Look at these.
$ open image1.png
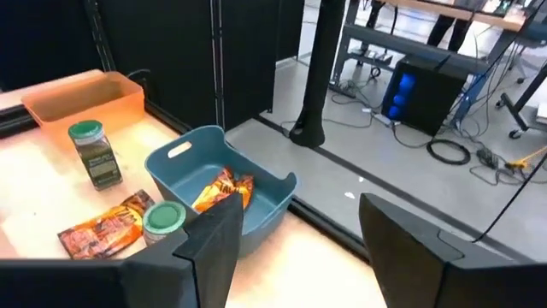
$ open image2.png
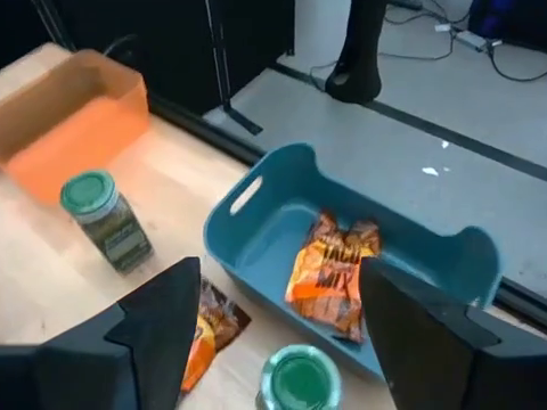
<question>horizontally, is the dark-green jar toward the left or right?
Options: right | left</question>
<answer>left</answer>
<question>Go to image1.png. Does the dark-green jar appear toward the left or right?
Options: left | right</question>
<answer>left</answer>
